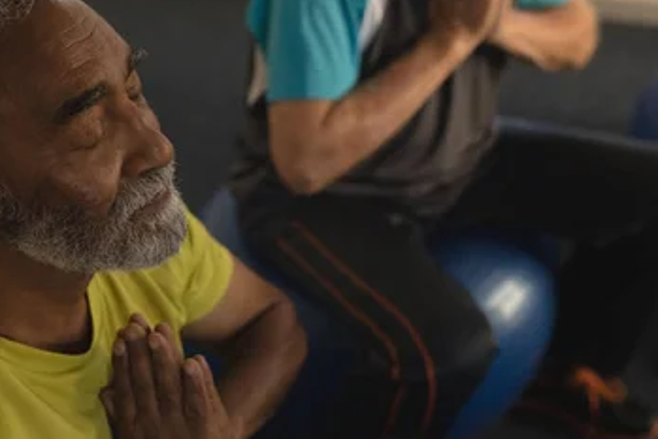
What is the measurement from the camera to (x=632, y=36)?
11.5ft

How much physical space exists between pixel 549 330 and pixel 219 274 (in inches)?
29.1

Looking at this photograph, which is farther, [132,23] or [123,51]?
[132,23]

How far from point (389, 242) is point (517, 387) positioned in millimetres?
354

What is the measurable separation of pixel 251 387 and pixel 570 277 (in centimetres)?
86

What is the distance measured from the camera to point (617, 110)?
308 centimetres

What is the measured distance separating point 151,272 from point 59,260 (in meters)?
0.24

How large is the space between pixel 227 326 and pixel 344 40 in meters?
0.47

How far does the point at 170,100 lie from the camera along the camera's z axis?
10.1ft

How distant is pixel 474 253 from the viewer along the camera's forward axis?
1728 millimetres

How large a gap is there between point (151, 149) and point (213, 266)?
298 millimetres

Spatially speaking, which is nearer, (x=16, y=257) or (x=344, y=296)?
(x=16, y=257)

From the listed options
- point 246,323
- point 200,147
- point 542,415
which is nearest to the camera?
point 246,323

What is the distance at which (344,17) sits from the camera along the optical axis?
1.51 m

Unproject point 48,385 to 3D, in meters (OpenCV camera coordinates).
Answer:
(-0.29, 0.17, 1.02)

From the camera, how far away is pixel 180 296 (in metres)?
1.23

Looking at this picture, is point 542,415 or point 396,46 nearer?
point 396,46

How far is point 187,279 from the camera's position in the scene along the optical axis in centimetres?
124

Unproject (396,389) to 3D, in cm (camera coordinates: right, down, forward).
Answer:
(10, 26, 153)

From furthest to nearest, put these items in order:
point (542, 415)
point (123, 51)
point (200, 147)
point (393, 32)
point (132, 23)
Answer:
point (132, 23), point (200, 147), point (542, 415), point (393, 32), point (123, 51)

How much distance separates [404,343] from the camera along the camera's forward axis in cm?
152

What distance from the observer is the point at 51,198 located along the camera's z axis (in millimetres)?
957

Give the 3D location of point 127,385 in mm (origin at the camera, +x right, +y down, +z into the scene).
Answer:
(-210, 173, 1030)
